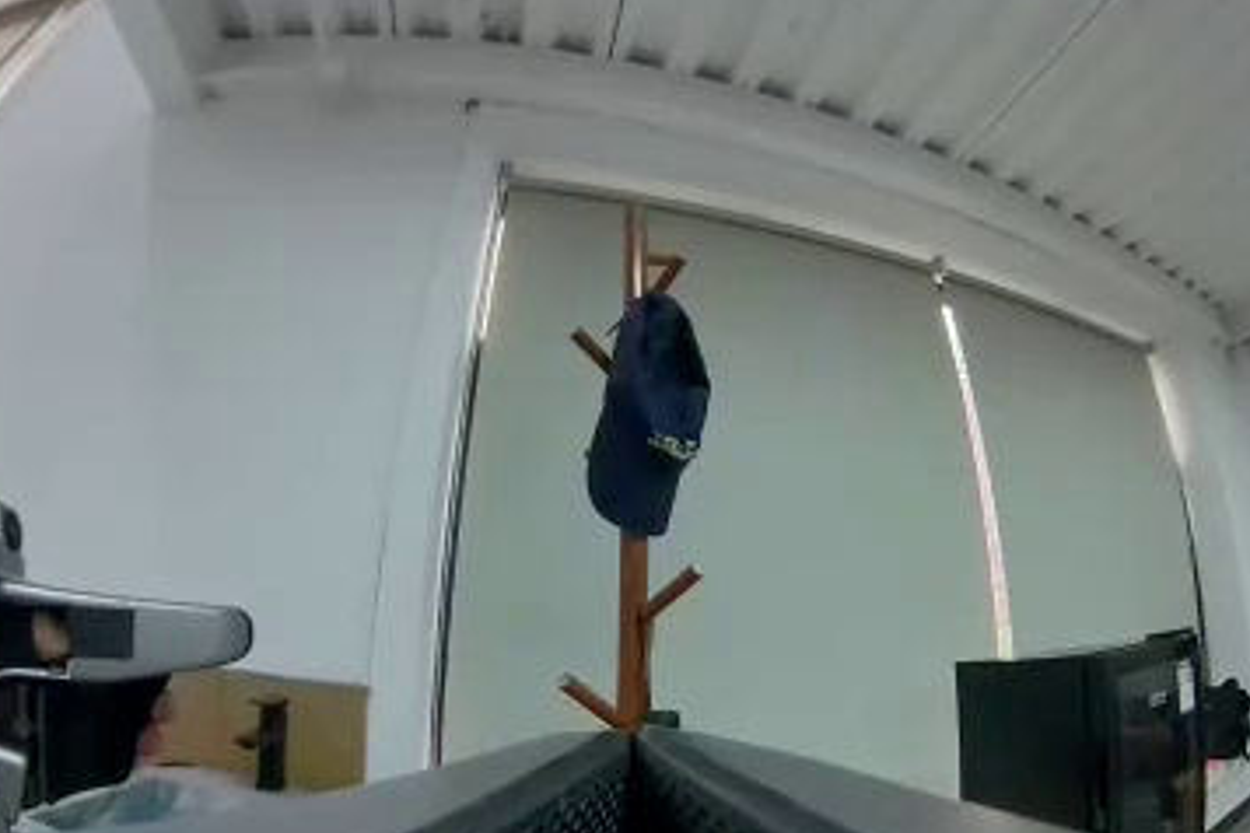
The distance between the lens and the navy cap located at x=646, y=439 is 57.0 cm.
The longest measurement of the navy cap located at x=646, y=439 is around 28.3 cm.
